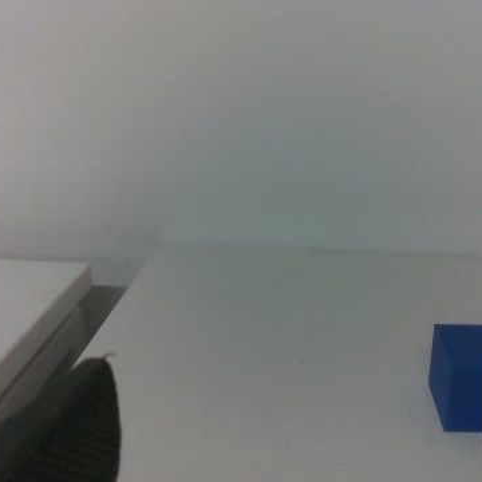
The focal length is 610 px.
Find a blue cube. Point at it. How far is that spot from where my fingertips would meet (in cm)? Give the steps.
Where the fingertips would meet: at (302, 399), depth: about 11.9 cm
Blue cube: at (465, 343), depth: about 40.3 cm
Forward = object depth - fingertip depth = 40.3 - 11.9 = 28.4 cm
Right of the fingertips: about 11.7 cm
Down from the fingertips: about 3.7 cm
Total distance = sqrt(forward^2 + right^2 + down^2) = sqrt(28.4^2 + 11.7^2 + 3.7^2) = 30.9 cm
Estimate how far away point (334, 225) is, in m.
0.640
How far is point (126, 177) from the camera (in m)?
0.639
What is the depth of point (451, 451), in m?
0.379
